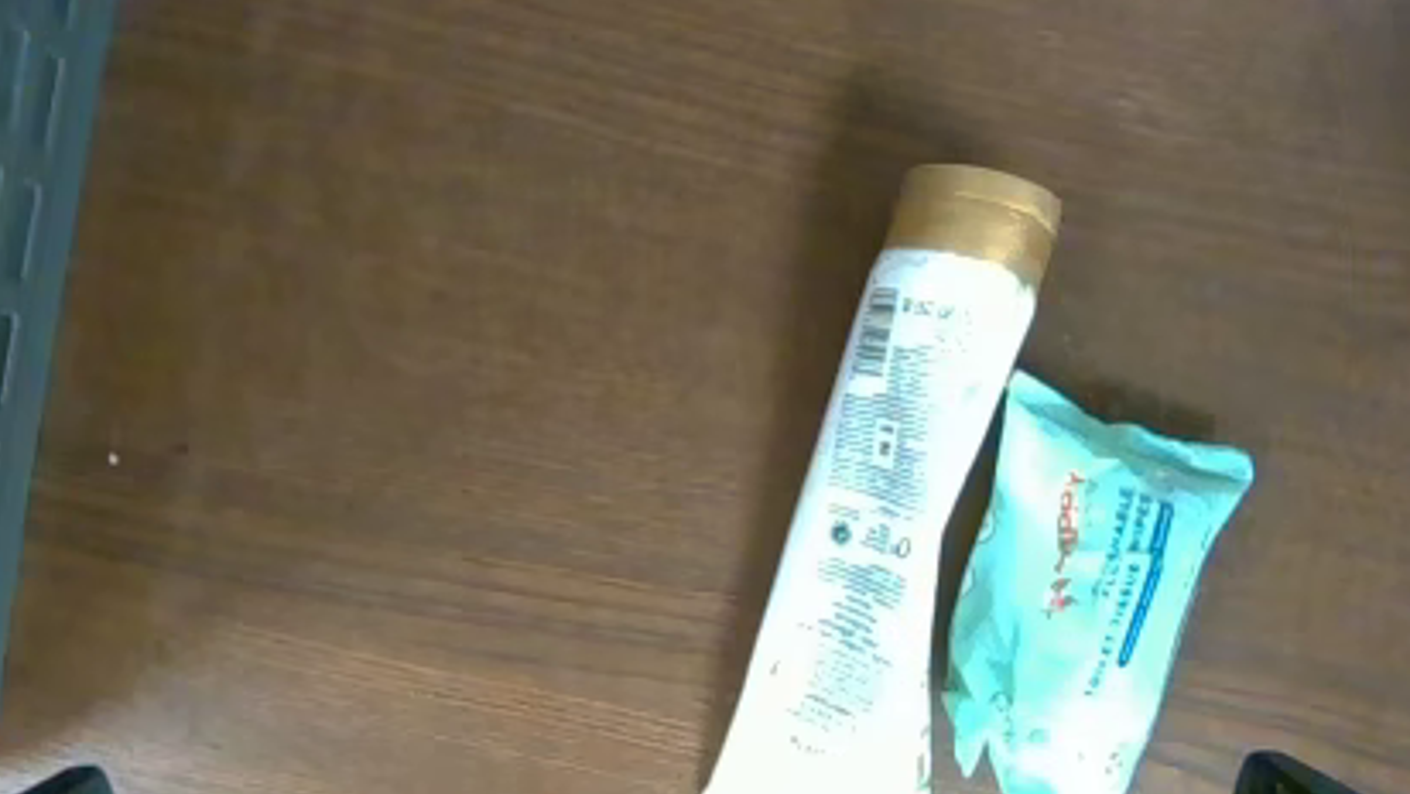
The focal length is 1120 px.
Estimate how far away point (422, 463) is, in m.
0.354
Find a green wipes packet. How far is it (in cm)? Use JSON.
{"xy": [1117, 497], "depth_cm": 32.0}
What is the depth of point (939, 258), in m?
0.312
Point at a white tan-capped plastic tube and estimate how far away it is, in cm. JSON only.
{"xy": [823, 775], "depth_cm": 32.4}
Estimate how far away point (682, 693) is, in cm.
35.5
